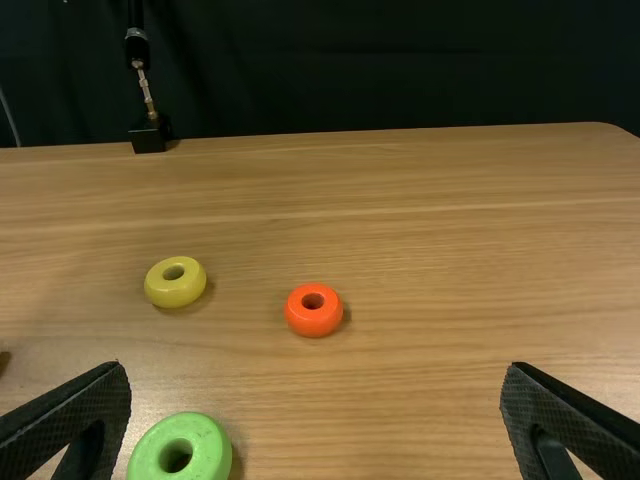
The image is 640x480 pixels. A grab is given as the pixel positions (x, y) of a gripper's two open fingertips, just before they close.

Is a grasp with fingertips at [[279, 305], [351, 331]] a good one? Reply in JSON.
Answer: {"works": true}

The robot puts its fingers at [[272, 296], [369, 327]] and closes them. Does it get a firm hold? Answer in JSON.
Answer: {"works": true}

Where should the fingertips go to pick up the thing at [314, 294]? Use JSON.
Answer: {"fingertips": [[271, 319], [357, 315]]}

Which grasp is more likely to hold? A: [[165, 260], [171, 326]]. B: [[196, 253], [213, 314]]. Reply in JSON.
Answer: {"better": "A", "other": "slips"}

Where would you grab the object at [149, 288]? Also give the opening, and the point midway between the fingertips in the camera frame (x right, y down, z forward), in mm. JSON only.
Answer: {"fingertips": [[134, 303], [218, 274]], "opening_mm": 70, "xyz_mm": [-114, 39, 325]}

